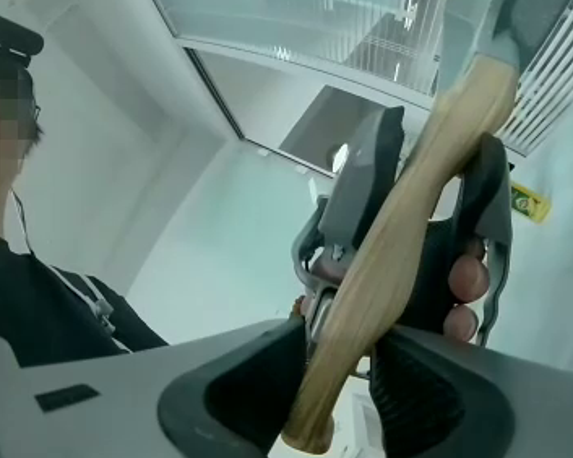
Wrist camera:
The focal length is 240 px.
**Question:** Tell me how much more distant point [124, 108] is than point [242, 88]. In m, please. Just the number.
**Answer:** 0.36

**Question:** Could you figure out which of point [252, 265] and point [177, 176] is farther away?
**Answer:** point [177, 176]

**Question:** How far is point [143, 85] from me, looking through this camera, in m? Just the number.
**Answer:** 1.89

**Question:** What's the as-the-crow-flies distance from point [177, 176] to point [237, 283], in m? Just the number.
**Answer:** 1.22

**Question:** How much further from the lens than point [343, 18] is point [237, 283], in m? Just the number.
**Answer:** 1.08

